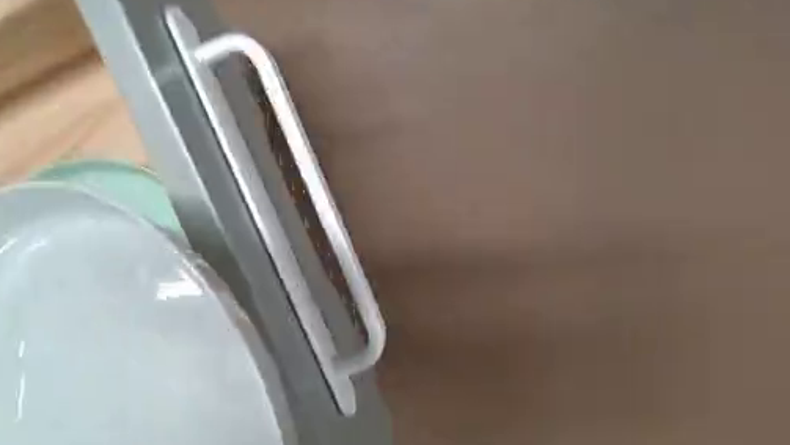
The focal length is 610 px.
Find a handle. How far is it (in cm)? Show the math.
Pixel: (198, 55)
Edges: (218, 37), (366, 368)
Span in the image = sqrt((366 - 218)^2 + (368 - 37)^2) = 363 px
True span: about 16.5 cm
Depth = focal length * true span / span in the image = 610 * 16.5 / 363 = 27.7 cm
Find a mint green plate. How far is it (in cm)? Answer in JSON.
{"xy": [121, 184], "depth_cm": 36.9}
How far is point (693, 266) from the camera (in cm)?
50.4
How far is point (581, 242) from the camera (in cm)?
51.2
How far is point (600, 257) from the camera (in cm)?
51.3
